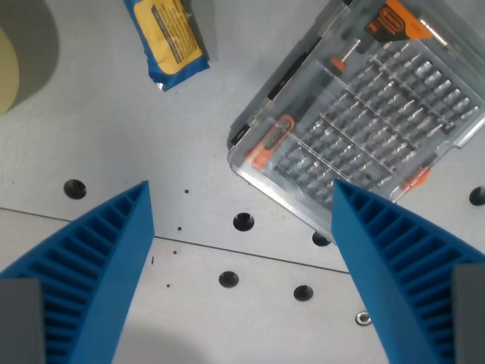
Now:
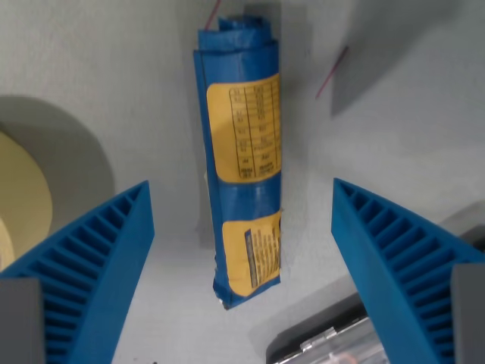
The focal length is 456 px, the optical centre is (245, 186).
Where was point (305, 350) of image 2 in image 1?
[251, 126]
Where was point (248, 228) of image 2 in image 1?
[152, 4]
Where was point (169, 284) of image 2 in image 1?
[127, 101]
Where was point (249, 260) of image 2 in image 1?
[165, 37]
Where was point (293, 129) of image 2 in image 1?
out of view
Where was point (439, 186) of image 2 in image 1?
out of view
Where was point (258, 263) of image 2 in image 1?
[173, 38]
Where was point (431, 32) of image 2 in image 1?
out of view
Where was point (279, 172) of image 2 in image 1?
out of view
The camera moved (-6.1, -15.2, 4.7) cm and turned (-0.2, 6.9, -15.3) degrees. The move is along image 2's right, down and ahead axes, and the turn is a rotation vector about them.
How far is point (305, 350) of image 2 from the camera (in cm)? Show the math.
Same point in image 1: (251, 126)
Lens distortion: small
With the camera's turn undone = (251, 126) rotated by (0.2, -6.9, 15.3) degrees = (212, 121)
Disparity in y = 121 − 350 = -229 px
Pixels from centre = 121 − 186 = -65 px
Depth = (focal length × move down − pixels from centre × move ahead) ÷ disparity = (456 × (-15.2) − (-65) × 4.7) ÷ (-229) = (-6931.2 − (-305.5)) ÷ (-229) = -6625.7 ÷ (-229) = 28.9 cm
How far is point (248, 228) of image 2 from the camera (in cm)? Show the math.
Same point in image 1: (152, 4)
Lens distortion: small
With the camera's turn undone = (152, 4) rotated by (0.2, -6.9, 15.3) degrees = (147, -29)
Disparity in y = -29 − 228 = -257 px
Pixels from centre = -29 − 186 = -215 px
Depth = (focal length × move down − pixels from centre × move ahead) ÷ disparity = (456 × (-15.2) − (-215) × 4.7) ÷ (-257) = (-6931.2 − (-1010.5)) ÷ (-257) = -5920.7 ÷ (-257) = 23.0 cm
